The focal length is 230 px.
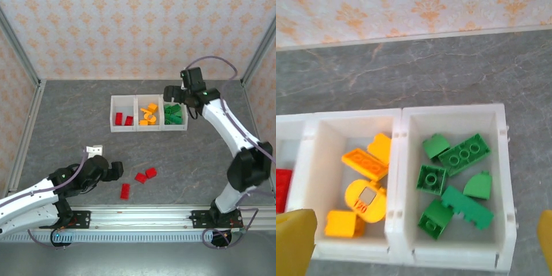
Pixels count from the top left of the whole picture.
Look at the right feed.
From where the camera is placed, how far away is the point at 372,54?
16.56 inches

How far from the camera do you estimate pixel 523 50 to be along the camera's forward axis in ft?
1.167

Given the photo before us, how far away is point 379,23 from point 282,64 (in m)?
0.214

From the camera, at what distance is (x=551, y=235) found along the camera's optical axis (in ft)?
0.270

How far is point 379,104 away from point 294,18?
0.779 ft

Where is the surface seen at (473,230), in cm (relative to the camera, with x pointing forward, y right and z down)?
(28.4, 7.7, 11.9)

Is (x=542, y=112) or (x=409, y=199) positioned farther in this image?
(x=542, y=112)

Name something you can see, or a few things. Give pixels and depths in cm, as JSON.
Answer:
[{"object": "containers", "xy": [397, 173], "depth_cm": 25.1}]

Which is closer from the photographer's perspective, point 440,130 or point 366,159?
point 440,130

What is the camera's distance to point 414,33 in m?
0.429

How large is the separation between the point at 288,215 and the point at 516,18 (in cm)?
43.6

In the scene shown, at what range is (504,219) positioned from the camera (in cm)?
21.3

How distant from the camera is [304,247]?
0.289 ft

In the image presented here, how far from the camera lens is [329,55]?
0.442 meters

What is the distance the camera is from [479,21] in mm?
390

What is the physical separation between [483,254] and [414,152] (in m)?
0.138

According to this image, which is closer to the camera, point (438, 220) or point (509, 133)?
point (438, 220)

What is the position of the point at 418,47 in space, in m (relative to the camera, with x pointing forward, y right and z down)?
(0.402, 0.009, -0.162)
